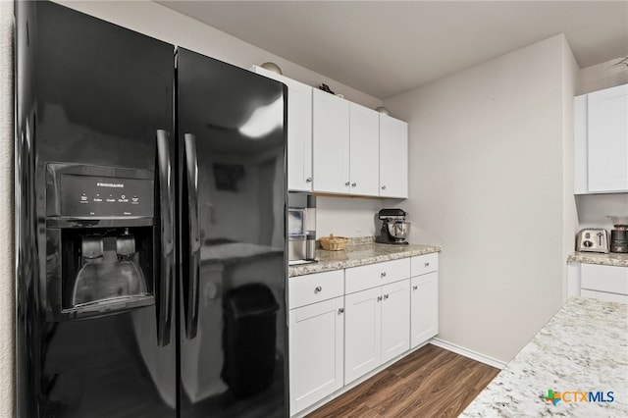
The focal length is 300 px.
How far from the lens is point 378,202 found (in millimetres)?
3303

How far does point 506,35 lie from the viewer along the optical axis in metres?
2.20

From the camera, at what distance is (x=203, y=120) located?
1.16 metres

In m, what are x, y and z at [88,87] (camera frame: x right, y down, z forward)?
(-0.70, -0.38, 0.93)

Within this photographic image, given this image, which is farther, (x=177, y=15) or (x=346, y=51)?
(x=346, y=51)

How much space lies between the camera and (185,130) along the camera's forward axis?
1.11m

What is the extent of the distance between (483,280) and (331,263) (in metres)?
1.52

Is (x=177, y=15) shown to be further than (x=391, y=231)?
No

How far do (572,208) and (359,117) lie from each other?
1.84 m

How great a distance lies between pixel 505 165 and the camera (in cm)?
244

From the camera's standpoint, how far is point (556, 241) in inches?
85.0

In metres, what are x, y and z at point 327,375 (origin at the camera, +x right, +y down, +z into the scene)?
(0.09, 1.07, 1.92)

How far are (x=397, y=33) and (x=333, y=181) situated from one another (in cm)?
117

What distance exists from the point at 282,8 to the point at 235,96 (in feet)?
3.46

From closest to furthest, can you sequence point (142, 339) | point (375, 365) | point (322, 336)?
point (142, 339) → point (322, 336) → point (375, 365)

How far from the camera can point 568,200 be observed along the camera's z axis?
7.36 feet

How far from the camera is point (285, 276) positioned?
1.40 metres

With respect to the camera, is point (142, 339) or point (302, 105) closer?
point (142, 339)

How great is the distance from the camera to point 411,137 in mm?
3109

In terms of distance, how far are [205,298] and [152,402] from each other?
37cm

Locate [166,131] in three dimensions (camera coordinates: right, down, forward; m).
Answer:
(-0.53, -0.27, 1.06)

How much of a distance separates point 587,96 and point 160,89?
9.67 feet

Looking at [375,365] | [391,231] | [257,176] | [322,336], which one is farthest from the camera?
[391,231]
